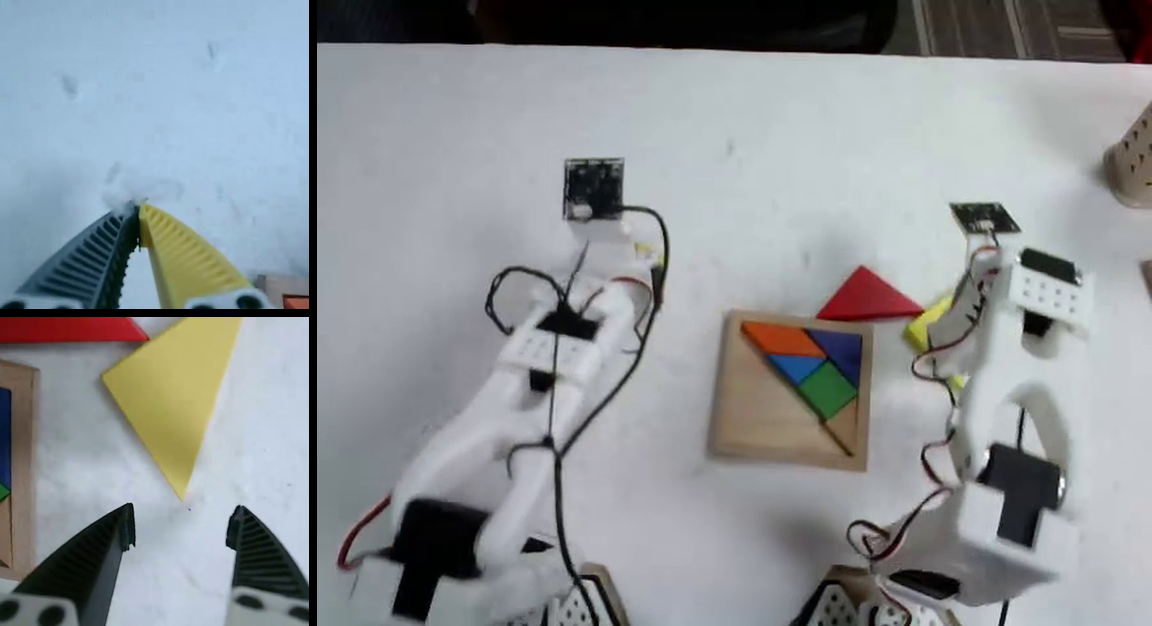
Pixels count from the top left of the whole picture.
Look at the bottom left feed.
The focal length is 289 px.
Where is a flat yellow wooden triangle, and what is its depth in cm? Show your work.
Position in the image: (177, 394)
Edges: (103, 373), (213, 409)
Size in the image = √((213 - 103)² + (409 - 373)²) = 116 px
True size ≈ 5.0 cm
Depth = focal length × true size / size in the image = 289 × 5.0 / 116 = 12.5 cm
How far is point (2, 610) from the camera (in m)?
0.070
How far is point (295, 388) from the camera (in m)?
0.127
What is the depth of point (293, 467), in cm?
14.3
